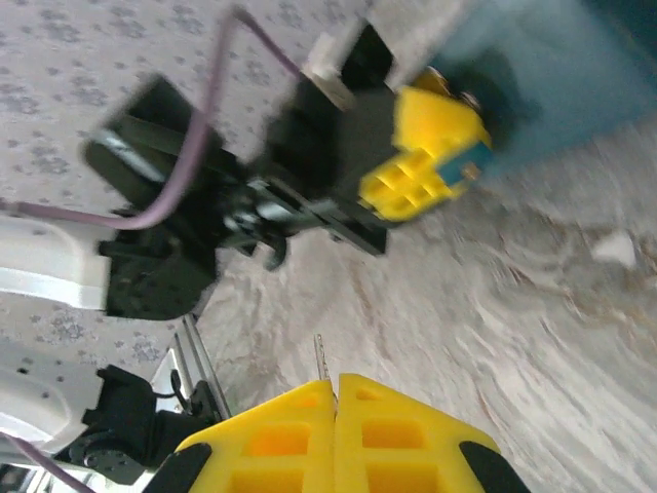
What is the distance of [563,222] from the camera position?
0.243 metres

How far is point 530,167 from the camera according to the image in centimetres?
27.9

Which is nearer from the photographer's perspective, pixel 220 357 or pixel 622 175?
pixel 622 175

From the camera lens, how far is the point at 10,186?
0.566 meters

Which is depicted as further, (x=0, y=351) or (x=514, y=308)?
(x=0, y=351)

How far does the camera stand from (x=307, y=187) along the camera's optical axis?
0.214 meters

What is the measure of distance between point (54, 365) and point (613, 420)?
0.411m

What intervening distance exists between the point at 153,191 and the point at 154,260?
46 millimetres

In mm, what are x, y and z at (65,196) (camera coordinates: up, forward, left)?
(76, 600, 400)

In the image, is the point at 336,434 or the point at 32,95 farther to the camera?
the point at 32,95

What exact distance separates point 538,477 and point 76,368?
377 mm

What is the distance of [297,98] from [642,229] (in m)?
0.193

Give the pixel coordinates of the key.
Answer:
(320, 359)

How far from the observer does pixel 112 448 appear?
355 mm

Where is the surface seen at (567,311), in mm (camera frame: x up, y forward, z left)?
(-36, 219, -131)

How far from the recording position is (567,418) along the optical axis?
197 mm

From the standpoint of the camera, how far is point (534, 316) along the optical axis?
231 millimetres

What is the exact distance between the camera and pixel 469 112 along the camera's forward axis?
185 millimetres
